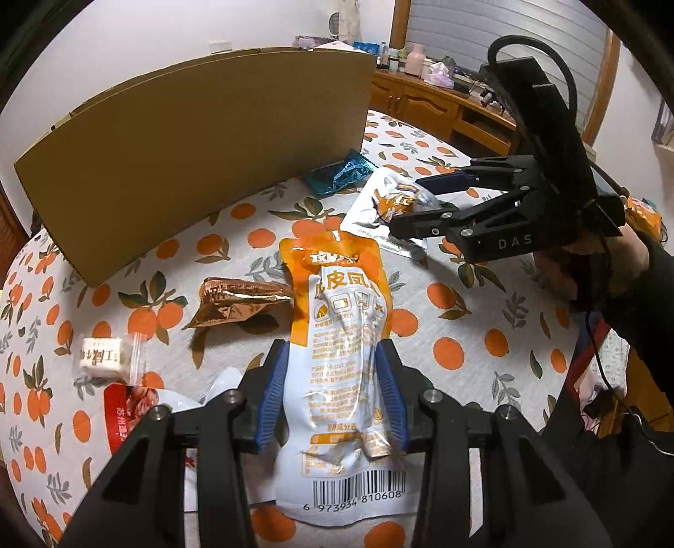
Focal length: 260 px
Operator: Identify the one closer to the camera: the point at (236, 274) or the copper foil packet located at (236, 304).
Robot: The copper foil packet located at (236, 304), it seems.
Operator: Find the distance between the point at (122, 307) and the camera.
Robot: About 13 centimetres from the camera.
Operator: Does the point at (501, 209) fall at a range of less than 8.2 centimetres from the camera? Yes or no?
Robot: No.
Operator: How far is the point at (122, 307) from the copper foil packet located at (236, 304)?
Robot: roughly 10 centimetres
